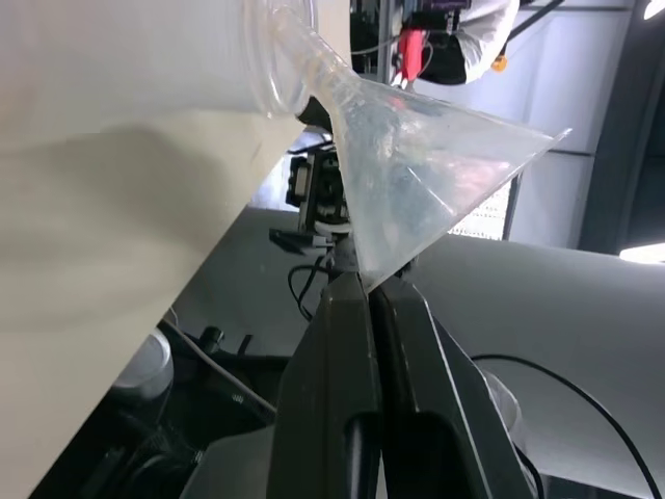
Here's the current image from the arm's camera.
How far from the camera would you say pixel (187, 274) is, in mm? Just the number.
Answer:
282
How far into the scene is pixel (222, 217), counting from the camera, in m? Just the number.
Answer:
0.308
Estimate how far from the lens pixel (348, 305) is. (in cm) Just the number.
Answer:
7.2
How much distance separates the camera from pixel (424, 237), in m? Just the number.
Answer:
0.091
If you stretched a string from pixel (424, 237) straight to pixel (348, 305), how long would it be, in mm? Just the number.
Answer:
29
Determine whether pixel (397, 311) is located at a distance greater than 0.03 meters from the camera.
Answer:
yes
